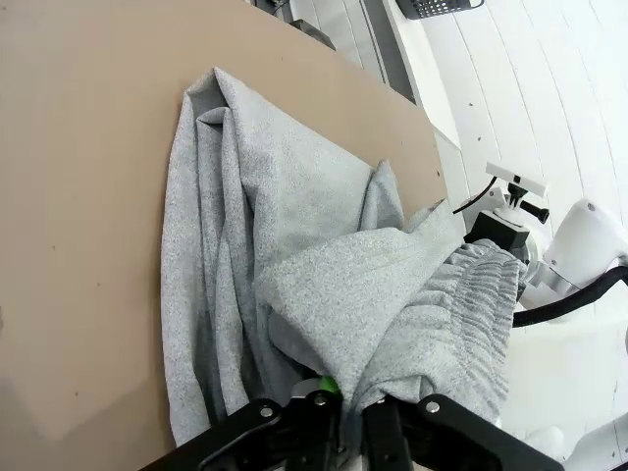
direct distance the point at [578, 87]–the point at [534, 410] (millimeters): 1707
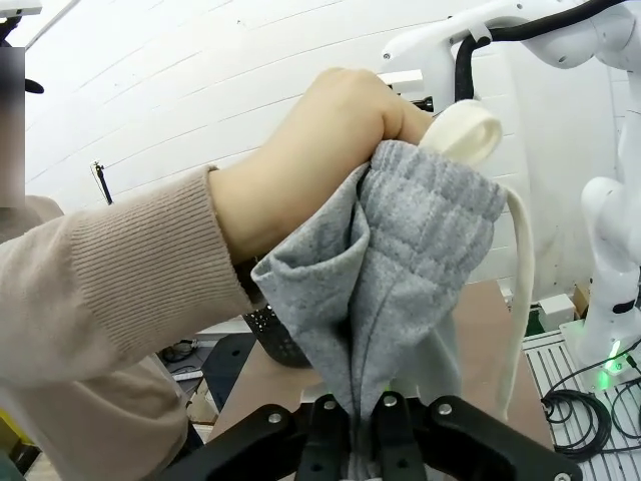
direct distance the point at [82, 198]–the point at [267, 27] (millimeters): 1713
